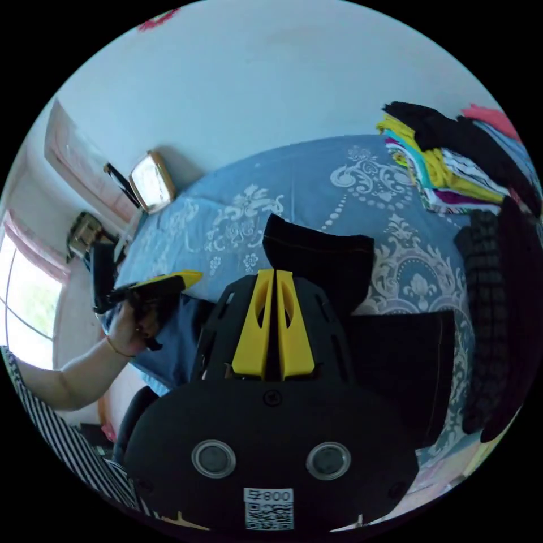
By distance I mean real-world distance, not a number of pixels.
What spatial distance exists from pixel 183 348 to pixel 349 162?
717 millimetres

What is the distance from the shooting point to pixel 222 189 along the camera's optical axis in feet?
1.967

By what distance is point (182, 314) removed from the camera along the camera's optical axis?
15.11 inches

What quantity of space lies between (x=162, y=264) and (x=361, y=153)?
0.857 metres

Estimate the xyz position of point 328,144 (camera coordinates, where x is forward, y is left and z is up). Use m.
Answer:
(0.485, -0.214, 0.527)

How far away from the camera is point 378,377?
0.583 feet

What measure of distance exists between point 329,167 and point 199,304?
1.792 ft

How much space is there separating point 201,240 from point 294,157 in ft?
1.515

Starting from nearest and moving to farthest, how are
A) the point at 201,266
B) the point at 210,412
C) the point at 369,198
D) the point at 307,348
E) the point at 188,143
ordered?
the point at 210,412
the point at 307,348
the point at 369,198
the point at 201,266
the point at 188,143

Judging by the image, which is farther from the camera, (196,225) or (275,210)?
(196,225)

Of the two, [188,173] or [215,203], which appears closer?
[215,203]

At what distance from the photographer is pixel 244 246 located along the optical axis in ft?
1.334

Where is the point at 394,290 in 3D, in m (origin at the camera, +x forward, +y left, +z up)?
(0.226, -0.203, -0.022)

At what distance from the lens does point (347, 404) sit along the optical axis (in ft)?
0.137

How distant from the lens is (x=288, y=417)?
0.039m

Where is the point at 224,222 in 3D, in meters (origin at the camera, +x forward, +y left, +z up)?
(0.489, 0.163, 0.178)

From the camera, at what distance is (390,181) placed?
317 mm

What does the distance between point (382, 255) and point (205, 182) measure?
86.0cm

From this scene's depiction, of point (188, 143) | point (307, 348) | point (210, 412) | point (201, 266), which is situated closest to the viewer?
point (210, 412)

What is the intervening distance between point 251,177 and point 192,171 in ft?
1.718

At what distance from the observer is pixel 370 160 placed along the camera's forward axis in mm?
373

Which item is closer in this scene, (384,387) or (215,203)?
(384,387)

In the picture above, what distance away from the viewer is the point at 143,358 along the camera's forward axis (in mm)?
375
